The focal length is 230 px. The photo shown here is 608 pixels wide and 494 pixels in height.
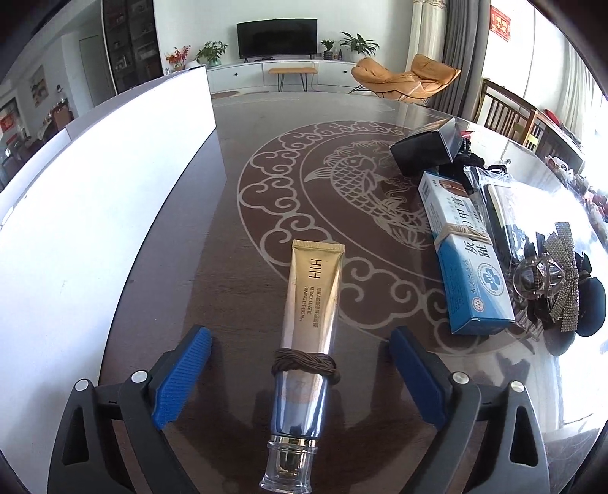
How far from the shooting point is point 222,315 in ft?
0.418

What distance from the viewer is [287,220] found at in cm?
17.1

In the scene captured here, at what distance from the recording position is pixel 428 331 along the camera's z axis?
119 mm

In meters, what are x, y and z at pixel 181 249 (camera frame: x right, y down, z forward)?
(-0.085, -0.010, 0.156)

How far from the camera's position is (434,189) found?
0.157 metres

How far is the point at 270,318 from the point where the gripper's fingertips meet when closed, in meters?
0.016

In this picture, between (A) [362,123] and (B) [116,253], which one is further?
(A) [362,123]

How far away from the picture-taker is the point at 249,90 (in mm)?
2031

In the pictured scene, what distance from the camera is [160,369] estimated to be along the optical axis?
0.245ft

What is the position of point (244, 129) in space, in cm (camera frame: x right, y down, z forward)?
(-7.3, -18.4, 27.8)

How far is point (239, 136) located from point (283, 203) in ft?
0.510

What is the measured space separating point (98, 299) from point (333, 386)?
14.5cm

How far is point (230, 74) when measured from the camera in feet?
6.093

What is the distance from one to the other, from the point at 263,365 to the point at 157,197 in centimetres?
16.2

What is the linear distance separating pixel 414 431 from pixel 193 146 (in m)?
0.311

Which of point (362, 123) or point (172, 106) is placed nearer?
point (172, 106)

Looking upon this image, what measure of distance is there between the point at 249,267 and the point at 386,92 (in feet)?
6.227

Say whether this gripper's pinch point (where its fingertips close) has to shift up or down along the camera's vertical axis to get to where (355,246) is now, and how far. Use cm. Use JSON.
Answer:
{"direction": "up", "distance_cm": 4.6}

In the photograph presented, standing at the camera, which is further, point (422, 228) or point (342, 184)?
point (342, 184)

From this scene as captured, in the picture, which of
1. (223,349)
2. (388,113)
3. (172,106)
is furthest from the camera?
(388,113)

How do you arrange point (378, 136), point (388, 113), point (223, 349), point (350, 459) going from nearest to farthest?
point (350, 459) → point (223, 349) → point (378, 136) → point (388, 113)

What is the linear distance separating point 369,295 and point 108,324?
17.0 cm

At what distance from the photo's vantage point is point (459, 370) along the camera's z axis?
0.103 m

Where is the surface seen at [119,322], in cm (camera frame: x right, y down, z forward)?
(-12.0, 4.0, 12.0)

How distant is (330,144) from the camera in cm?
24.5

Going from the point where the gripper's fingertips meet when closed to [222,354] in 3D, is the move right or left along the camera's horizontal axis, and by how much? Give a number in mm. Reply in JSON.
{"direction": "left", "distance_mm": 40}

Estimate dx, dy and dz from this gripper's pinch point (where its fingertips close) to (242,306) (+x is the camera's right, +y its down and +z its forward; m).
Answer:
(-0.032, -0.010, 0.000)
